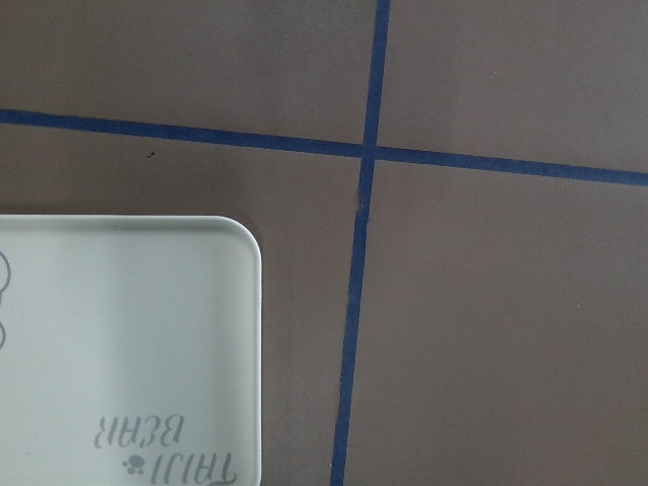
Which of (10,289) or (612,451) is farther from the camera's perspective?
(612,451)

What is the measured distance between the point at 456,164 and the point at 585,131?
0.341 ft

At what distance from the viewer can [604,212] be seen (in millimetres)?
362

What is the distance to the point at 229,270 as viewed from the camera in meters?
0.34

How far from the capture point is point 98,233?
0.34 metres

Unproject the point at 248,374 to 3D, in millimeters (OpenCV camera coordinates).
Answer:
(-57, 99, 349)

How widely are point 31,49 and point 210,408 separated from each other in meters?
0.29

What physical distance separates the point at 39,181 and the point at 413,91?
0.28m

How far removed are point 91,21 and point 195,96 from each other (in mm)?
90

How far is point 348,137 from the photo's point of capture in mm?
348

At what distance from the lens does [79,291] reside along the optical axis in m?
0.34

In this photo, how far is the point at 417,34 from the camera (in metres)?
0.35

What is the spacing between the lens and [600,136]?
35.9 cm

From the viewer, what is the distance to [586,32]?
35.4 cm

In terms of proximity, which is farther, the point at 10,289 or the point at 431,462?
the point at 431,462

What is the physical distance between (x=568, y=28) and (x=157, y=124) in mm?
315

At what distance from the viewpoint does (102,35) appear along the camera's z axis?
0.34 metres

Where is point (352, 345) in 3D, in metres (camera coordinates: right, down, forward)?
(0.021, 0.079, 0.355)

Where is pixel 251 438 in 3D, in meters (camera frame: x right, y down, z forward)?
(-0.055, 0.148, 0.352)

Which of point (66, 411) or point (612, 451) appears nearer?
point (66, 411)

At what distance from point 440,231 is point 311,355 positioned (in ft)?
0.45
